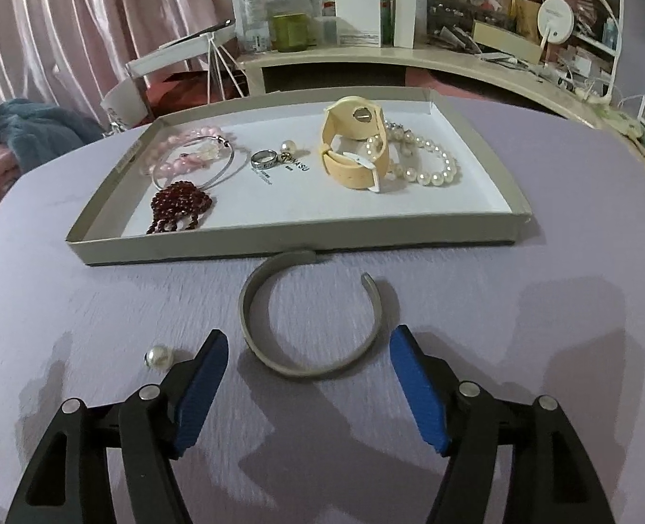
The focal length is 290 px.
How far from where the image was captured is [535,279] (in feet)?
0.455

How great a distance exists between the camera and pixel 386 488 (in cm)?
8.7

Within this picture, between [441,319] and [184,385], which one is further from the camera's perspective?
[441,319]

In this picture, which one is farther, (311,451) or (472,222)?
(472,222)

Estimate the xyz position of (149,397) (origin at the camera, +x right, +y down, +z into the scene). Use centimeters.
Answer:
(-4.9, 4.0, 6.7)

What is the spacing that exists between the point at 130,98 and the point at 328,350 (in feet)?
2.167

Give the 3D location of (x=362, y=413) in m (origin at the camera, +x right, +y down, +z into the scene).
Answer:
(0.017, 0.062, 0.107)

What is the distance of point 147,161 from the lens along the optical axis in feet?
0.769

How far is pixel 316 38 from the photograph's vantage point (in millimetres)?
548

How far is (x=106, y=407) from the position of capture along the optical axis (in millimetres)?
65

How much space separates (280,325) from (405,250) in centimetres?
7.7

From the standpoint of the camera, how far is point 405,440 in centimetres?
9.8

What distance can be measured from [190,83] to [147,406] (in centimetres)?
80.5

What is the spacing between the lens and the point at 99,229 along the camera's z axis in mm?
176

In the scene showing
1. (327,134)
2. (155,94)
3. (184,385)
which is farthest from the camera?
(155,94)

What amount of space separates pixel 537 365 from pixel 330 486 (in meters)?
0.110

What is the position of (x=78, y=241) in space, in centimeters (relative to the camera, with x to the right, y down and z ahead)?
(-17.5, -1.4, 15.6)

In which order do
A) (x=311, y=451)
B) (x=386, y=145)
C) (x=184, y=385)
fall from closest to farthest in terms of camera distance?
(x=184, y=385) → (x=311, y=451) → (x=386, y=145)

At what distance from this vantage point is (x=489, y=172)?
6.96 inches

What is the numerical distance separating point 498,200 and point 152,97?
748 mm

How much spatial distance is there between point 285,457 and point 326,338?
0.185ft

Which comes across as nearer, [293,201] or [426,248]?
[426,248]

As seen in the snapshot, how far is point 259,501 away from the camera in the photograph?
3.35 inches
